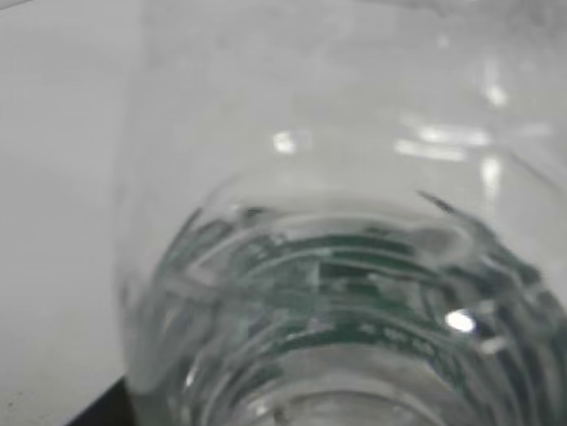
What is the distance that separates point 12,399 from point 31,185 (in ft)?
0.397

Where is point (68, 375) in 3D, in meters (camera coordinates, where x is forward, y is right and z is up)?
(0.197, -0.063, -0.048)

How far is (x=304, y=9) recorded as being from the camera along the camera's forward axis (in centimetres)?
51.3

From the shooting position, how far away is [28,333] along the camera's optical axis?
21.1 centimetres

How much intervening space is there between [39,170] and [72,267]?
7.7 centimetres

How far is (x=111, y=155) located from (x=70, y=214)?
54mm

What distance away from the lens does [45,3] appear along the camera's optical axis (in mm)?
516

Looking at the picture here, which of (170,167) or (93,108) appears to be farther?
(93,108)

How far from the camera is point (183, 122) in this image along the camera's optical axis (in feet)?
1.169

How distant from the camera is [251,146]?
1.110 ft

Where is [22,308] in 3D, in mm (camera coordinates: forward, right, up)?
(220, -86, -31)

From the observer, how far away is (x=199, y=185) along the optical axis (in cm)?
30.1

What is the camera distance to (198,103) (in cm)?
37.8

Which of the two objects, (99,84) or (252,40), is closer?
(99,84)

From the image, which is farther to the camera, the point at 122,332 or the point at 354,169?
the point at 354,169

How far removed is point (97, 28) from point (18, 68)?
9.0 cm

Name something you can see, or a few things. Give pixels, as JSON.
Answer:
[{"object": "blurred bottle", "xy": [370, 258]}]

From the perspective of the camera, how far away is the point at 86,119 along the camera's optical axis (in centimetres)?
34.4
